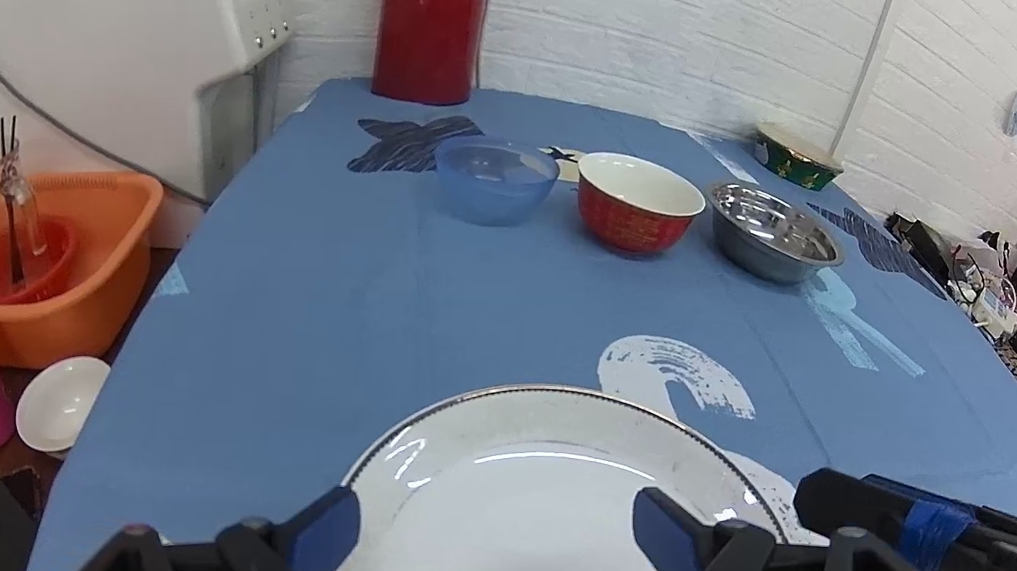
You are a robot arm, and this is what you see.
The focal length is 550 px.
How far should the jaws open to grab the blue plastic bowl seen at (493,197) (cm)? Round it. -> Close to 8 cm.
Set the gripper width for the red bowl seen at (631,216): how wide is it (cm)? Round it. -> 9 cm
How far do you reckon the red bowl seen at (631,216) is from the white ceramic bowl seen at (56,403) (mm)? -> It's about 527 mm.
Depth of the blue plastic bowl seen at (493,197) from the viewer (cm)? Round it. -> 39 cm from the camera.
